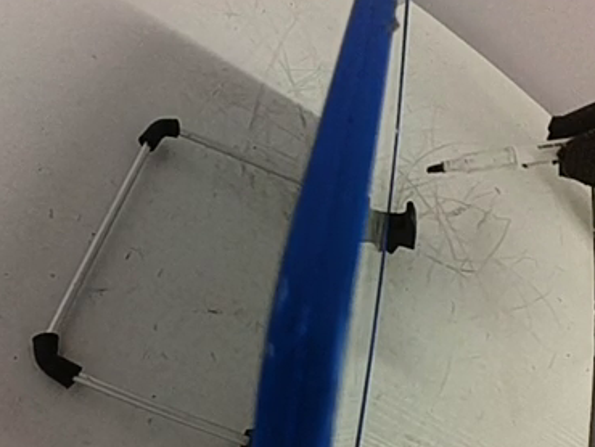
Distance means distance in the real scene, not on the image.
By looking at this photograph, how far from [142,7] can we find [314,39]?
5.80 inches

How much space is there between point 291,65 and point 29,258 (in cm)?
25.2

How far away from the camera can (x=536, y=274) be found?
41.2cm

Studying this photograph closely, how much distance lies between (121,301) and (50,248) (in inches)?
1.71

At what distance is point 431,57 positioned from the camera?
532 millimetres

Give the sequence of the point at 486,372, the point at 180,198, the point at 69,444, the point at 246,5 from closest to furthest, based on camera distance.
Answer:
the point at 69,444 → the point at 180,198 → the point at 486,372 → the point at 246,5

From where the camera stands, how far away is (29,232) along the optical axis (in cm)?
24.3

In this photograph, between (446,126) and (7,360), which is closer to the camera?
(7,360)

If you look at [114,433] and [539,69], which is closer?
[114,433]

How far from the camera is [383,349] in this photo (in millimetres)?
300

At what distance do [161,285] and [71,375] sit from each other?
66 millimetres

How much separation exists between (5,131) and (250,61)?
0.610 ft

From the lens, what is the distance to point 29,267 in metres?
0.234

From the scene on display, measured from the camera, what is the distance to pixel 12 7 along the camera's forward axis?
1.040ft

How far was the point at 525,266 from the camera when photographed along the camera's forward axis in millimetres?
411

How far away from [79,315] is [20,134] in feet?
0.362

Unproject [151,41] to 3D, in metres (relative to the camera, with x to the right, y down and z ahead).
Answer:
(-0.100, -0.127, 0.356)

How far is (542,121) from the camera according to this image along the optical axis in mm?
584

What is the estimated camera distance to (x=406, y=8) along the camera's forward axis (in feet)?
1.895

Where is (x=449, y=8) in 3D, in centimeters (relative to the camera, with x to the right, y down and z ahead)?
(17.8, -25.9, 60.6)

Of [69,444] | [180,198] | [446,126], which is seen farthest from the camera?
[446,126]

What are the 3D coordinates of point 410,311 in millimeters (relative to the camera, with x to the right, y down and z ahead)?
(69, 53, 326)

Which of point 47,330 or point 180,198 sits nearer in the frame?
point 47,330
